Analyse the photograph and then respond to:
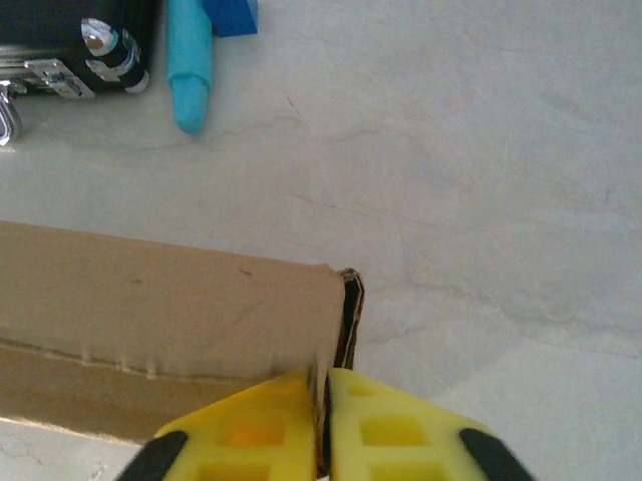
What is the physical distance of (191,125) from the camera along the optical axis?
278 millimetres

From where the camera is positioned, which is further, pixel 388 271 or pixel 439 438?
pixel 388 271

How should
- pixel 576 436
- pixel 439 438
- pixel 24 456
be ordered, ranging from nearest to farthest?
pixel 439 438 → pixel 576 436 → pixel 24 456

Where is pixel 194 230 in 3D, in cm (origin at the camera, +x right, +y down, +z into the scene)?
(-8.6, -0.8, 27.7)

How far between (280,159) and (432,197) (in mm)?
110

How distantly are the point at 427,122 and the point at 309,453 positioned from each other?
0.857ft

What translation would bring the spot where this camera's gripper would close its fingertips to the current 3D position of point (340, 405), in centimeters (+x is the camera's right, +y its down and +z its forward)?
(0.3, -0.5, -2.0)

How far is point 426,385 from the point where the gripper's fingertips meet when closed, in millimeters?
169

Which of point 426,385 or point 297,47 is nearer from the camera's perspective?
point 426,385

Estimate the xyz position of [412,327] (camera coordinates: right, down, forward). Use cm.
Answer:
(6.1, 5.4, 24.8)

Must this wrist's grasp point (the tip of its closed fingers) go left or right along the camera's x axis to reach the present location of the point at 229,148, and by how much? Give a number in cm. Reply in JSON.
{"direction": "left", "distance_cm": 6.5}

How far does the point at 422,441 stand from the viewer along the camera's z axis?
65mm

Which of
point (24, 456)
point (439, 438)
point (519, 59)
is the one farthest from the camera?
point (519, 59)

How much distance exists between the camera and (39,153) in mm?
304

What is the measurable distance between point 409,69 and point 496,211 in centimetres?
12.2

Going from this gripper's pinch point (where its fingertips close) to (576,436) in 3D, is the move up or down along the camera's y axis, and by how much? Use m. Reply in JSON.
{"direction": "down", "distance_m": 0.077}

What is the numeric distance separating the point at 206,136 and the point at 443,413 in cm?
27.0

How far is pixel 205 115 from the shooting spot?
0.284m

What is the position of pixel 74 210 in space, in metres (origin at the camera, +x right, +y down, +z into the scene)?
(-0.179, -0.023, 0.289)

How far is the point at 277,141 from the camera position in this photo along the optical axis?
28.7 centimetres

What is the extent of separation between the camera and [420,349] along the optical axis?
24.4 cm

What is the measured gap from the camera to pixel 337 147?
11.07 inches

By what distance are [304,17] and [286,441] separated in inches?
12.76

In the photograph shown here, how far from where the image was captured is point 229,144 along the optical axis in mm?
290

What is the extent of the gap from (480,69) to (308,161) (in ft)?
0.469

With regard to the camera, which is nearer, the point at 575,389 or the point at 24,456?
the point at 575,389

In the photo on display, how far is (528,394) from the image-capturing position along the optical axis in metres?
0.233
